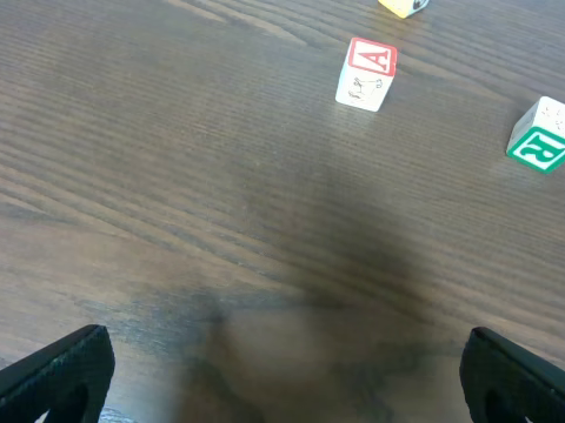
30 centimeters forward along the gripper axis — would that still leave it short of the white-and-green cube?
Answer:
No.
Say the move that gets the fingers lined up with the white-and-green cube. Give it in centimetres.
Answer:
15.9 centimeters to the right, 1.7 centimeters up.
